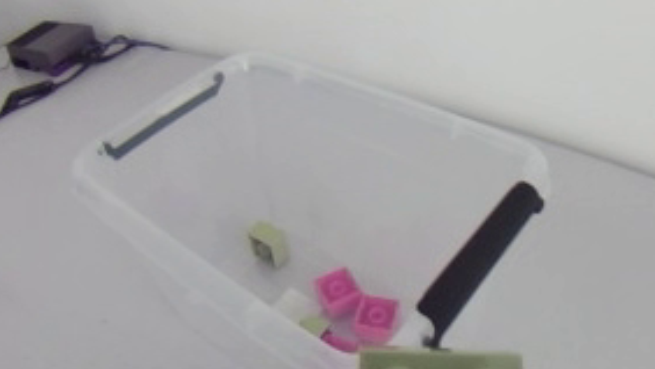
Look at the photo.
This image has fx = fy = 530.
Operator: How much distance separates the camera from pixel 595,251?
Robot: Roughly 45.9cm from the viewpoint.
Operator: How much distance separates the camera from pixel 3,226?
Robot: Roughly 60.8cm from the viewpoint.
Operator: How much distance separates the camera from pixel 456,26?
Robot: Roughly 59.9cm from the viewpoint.
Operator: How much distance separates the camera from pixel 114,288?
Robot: Roughly 49.7cm from the viewpoint.
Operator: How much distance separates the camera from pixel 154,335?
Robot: Roughly 44.8cm from the viewpoint.
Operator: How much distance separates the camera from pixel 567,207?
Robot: Roughly 51.0cm from the viewpoint.
